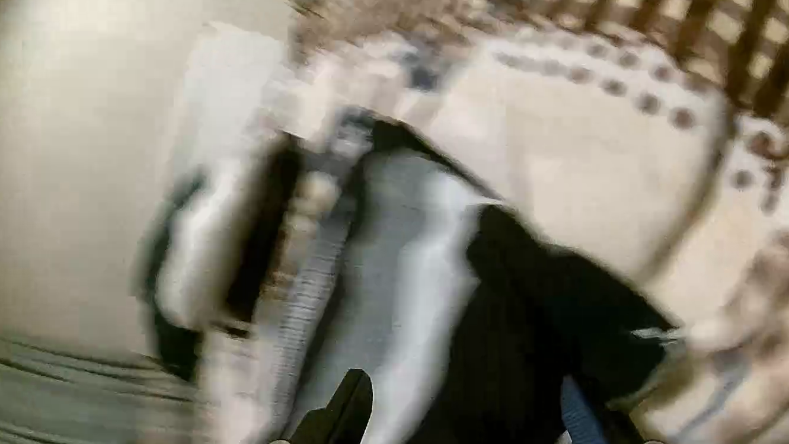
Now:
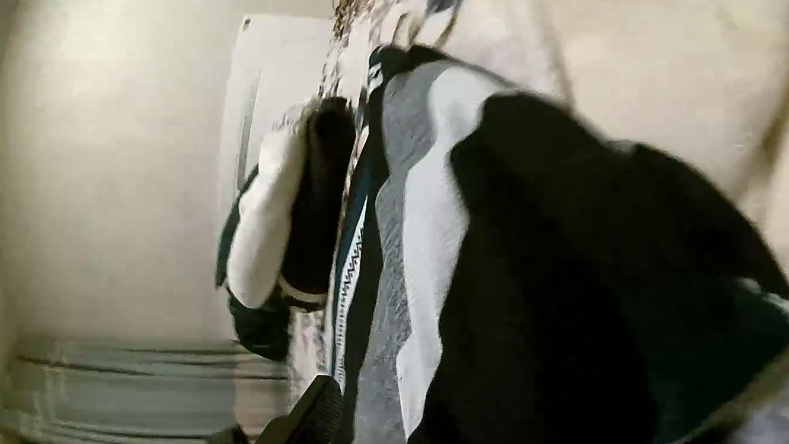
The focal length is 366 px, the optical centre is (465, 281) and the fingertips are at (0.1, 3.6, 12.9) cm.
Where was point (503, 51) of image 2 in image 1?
[477, 151]
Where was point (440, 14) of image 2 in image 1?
[423, 94]
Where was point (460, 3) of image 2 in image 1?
[444, 91]
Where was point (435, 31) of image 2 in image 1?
[416, 110]
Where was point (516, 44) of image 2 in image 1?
[489, 149]
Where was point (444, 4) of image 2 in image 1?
[429, 86]
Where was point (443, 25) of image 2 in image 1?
[425, 108]
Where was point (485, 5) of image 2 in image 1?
[467, 102]
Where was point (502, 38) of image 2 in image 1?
[477, 141]
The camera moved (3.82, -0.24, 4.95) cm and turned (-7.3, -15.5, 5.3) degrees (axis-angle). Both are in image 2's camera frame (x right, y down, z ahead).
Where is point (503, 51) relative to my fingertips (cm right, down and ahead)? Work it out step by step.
Same point in image 1: (477, 151)
Lens distortion: too large to triangulate
Depth by eye ≈ 15.2 cm
Right of the camera ≈ 1.9 cm
Down from the camera ≈ -11.2 cm
Offset = (right, down, depth) - fingertips = (1.9, -11.2, 15.2) - (0.1, 3.6, 12.9) = (1.8, -14.8, 2.3) cm
Would closing now pinch that exact spot? no
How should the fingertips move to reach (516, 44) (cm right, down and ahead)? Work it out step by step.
Same point in image 1: (489, 149)
Lens distortion: too large to triangulate
Depth by eye ≈ 14.3 cm
Right of the camera ≈ 2.4 cm
Down from the camera ≈ -11.1 cm
Offset = (right, down, depth) - fingertips = (2.4, -11.1, 14.3) - (0.1, 3.6, 12.9) = (2.3, -14.7, 1.4) cm
Would closing now pinch that exact spot? no
